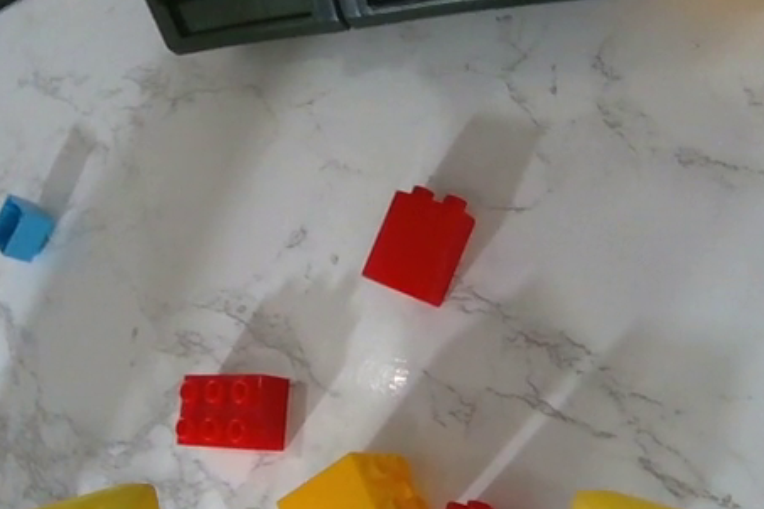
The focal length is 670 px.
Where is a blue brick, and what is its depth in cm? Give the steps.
Position in the image: (21, 226)
Opposite edges: (7, 257), (35, 202)
Apparent size = √((35 - 7)² + (257 - 202)²) = 62 px
Physical size ≈ 3.9 cm
Distance = focal length × physical size / apparent size = 670 × 3.9 / 62 = 42.1 cm
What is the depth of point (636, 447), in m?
0.213
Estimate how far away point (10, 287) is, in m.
0.446
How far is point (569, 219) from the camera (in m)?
0.244
